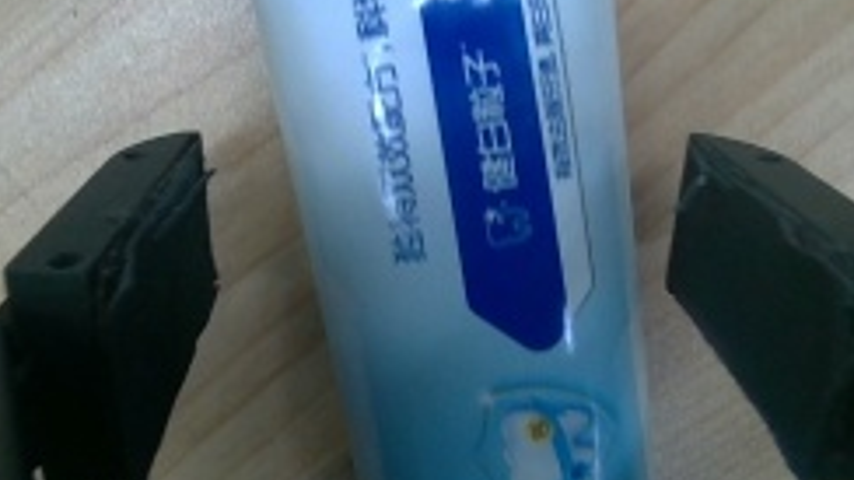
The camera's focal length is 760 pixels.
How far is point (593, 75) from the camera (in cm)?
8.2
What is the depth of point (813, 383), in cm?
7.4
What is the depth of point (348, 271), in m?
0.087
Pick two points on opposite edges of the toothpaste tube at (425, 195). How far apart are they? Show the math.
Real size: about 3.6 cm
Endpoints: (302, 206), (623, 179)
Size in the image = sqrt((623 - 302)^2 + (206 - 179)^2) = 322 px
